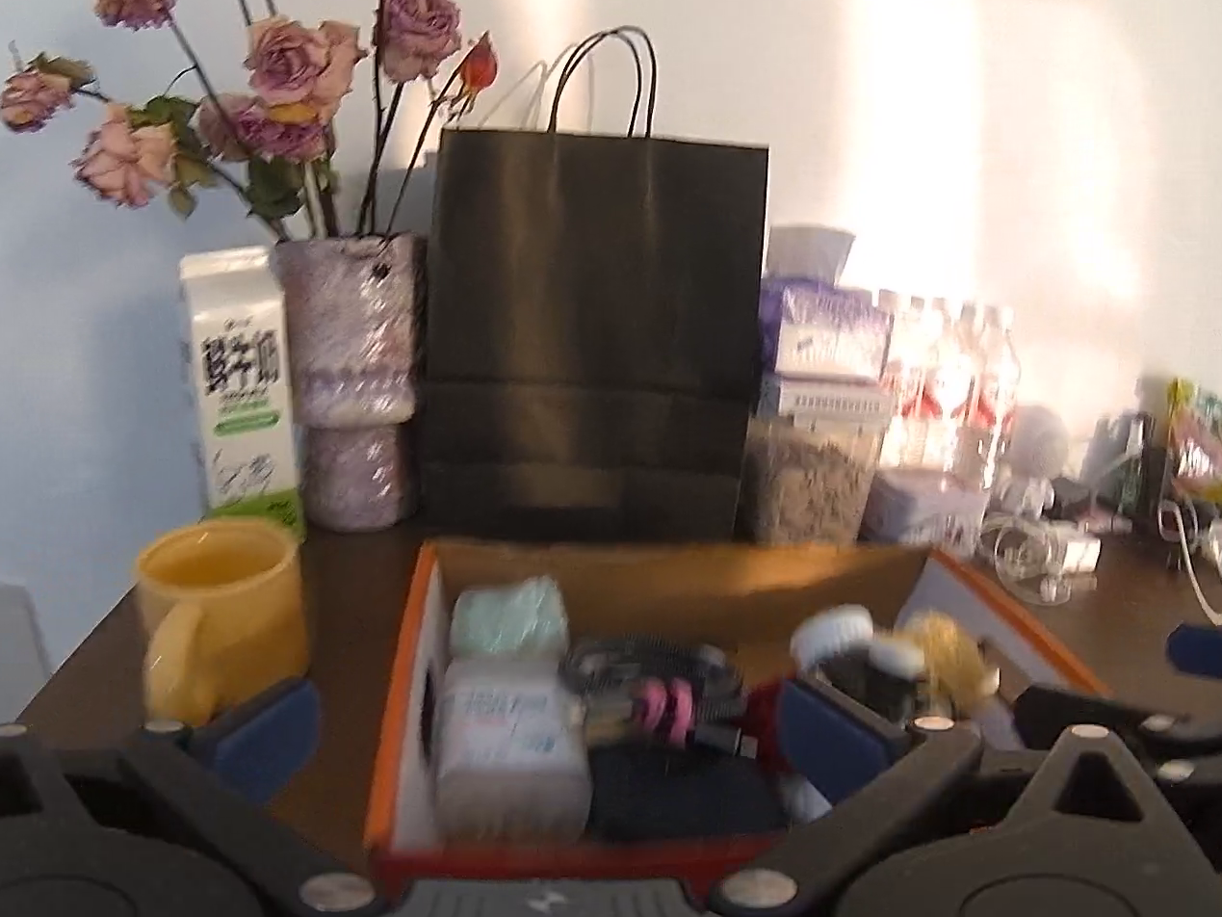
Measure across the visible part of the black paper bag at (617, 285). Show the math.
Physical size ≈ 24.8 cm
Edges: (428, 274), (757, 294)
Size in the image = sqrt((757 - 428)^2 + (294 - 274)^2) = 330 px
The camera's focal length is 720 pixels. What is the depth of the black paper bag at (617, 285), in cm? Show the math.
Distance from the camera = focal length * physical size / size in the image = 720 * 24.8 / 330 = 54.1 cm
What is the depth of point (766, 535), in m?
0.584
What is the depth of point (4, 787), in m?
0.069
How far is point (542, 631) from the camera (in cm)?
36.0
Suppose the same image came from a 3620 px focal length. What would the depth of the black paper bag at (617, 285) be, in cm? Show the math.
Distance from the camera = focal length * physical size / size in the image = 3620 * 24.8 / 330 = 272.0 cm
